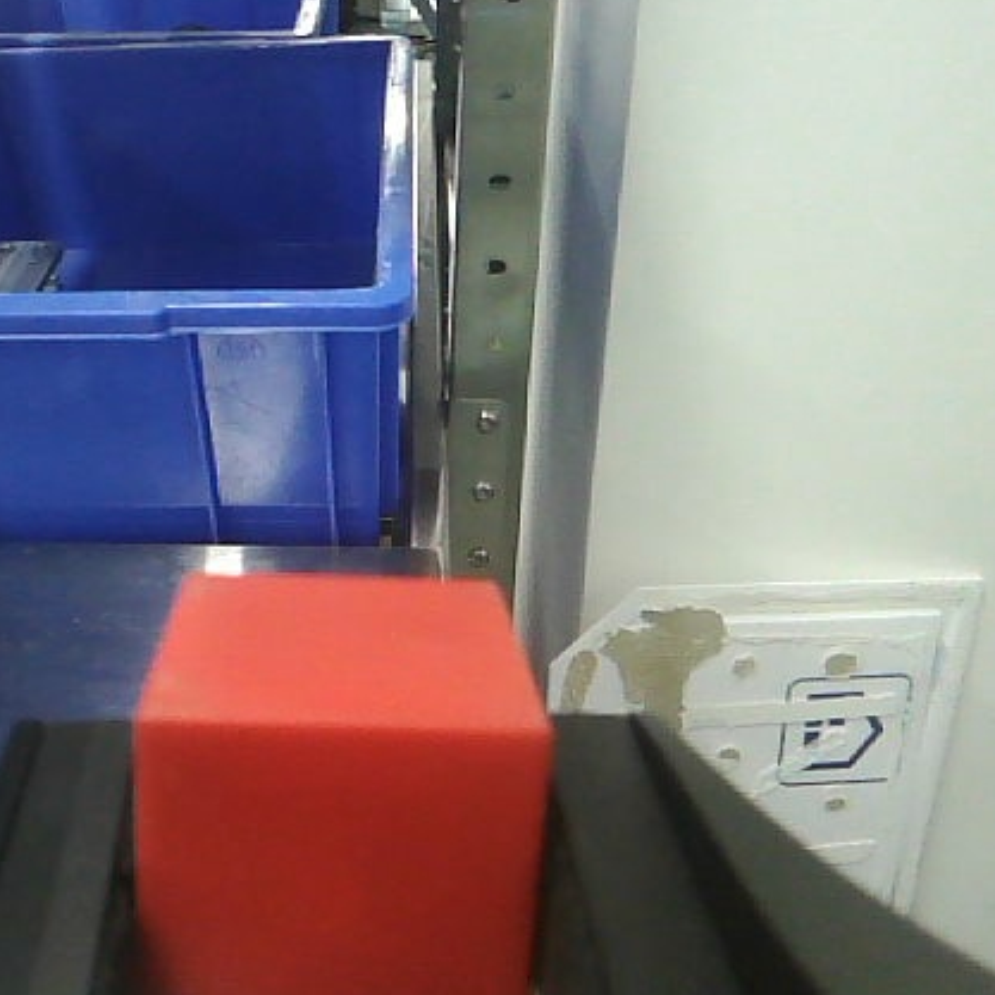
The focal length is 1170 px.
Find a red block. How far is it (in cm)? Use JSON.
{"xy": [347, 738], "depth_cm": 8.7}
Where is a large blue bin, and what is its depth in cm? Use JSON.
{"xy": [199, 392], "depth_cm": 57.5}
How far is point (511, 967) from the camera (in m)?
0.099
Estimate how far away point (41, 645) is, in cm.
54.4
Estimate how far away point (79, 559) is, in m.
0.608
